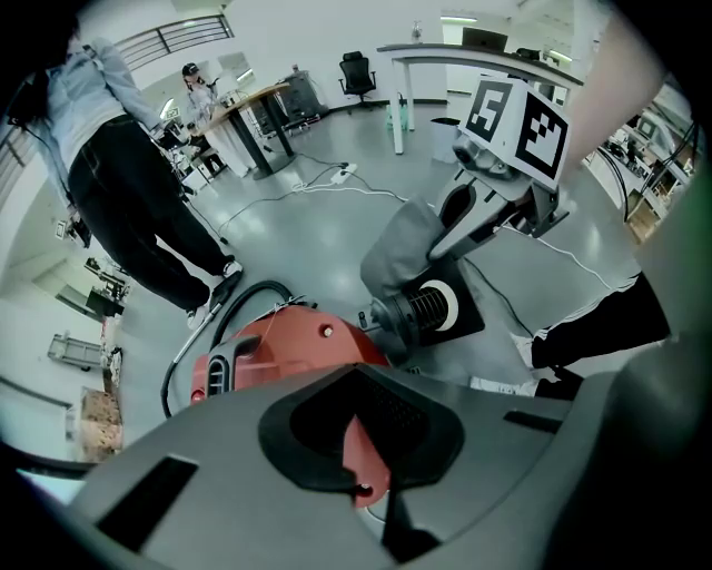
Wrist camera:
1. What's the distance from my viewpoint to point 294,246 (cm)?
84.1 cm
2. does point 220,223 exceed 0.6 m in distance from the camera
yes
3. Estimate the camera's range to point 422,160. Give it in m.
1.014 m
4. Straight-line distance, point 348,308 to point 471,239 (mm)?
501 mm
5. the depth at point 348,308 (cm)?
61.3 cm
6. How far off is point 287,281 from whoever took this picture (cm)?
74.0 cm
